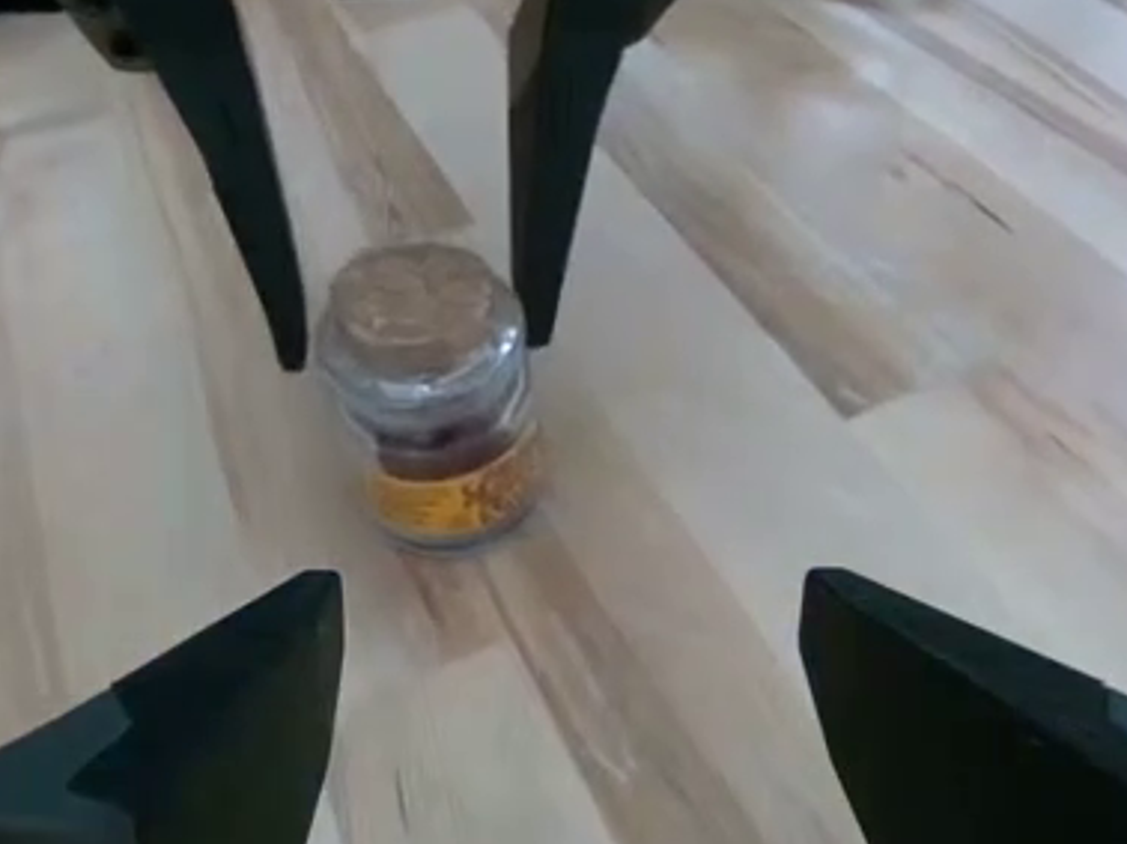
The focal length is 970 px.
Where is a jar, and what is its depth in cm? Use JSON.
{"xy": [421, 326], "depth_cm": 17.5}
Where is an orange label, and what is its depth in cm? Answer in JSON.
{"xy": [463, 505], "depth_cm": 19.6}
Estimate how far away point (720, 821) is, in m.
0.170
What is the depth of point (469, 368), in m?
0.174
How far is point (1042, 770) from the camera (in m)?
0.067
